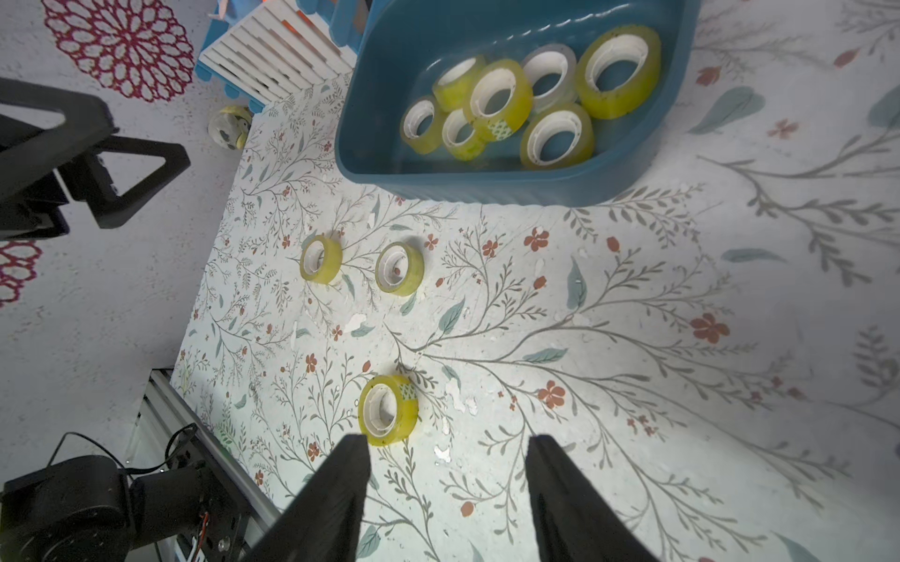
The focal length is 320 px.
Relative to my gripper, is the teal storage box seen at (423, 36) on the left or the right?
Pretty sure it's left.
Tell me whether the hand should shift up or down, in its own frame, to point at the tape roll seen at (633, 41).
It's up in the gripper's frame.
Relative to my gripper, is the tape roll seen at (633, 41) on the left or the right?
Pretty sure it's right.
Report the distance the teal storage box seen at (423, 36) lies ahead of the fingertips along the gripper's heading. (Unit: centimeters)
Still 30.0 cm.
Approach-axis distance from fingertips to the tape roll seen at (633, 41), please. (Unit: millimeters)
That'd be 174 mm.
